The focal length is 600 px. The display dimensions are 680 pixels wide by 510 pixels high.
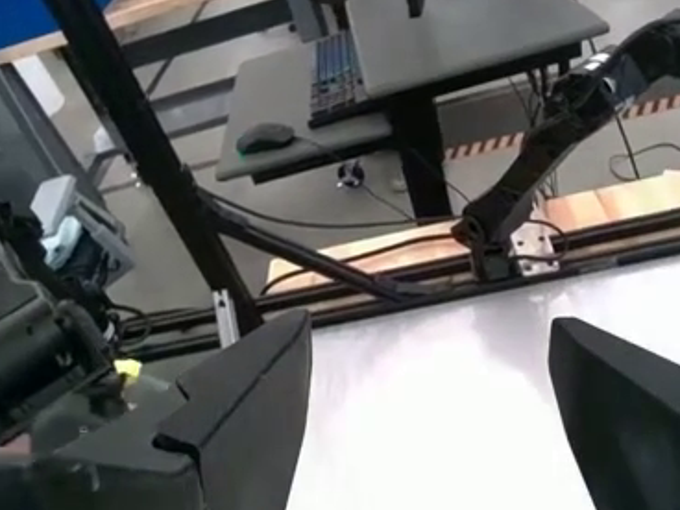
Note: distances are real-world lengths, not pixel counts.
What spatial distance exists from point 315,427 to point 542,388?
294mm

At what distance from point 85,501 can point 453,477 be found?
0.689 metres

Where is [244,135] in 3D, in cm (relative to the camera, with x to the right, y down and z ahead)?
(-19.2, -24.4, 122.3)

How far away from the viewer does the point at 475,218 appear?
771mm

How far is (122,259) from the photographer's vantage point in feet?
6.288

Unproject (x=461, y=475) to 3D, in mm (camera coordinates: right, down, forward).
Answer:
(137, 249, 671)

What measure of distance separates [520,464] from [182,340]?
53.3 centimetres

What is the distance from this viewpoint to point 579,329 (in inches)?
3.70

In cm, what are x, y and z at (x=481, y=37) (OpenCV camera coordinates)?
(26.7, -40.9, 109.3)

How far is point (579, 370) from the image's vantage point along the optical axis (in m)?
0.091

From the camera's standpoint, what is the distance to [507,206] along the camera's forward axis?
0.717 metres

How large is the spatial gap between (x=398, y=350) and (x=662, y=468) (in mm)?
782

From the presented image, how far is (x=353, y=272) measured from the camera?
2.742 feet

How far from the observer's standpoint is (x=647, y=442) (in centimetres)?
7.2

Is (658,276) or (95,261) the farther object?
(95,261)

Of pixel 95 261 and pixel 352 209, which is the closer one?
pixel 95 261

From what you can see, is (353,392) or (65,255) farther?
(65,255)

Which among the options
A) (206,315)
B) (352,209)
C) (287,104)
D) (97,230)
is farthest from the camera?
(352,209)

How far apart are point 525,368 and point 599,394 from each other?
2.335 ft

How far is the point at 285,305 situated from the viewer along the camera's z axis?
932mm

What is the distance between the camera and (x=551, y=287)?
0.847 metres

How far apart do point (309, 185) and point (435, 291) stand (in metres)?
1.866

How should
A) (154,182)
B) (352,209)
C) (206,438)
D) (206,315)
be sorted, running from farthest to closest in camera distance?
(352,209) > (206,315) > (154,182) > (206,438)
